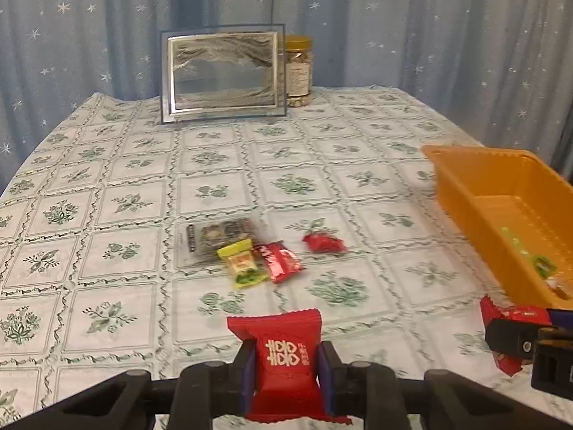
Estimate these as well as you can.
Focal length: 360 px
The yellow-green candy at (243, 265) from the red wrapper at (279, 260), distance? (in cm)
They're about 3.3 centimetres apart.
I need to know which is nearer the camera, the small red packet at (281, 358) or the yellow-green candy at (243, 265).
It looks like the small red packet is nearer.
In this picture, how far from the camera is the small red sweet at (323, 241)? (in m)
Around 0.339 metres.
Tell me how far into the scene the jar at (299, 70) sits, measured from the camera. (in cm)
It's 61.0 centimetres away.
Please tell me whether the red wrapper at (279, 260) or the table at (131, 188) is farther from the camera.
That would be the table.
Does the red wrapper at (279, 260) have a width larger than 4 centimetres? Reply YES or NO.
NO.
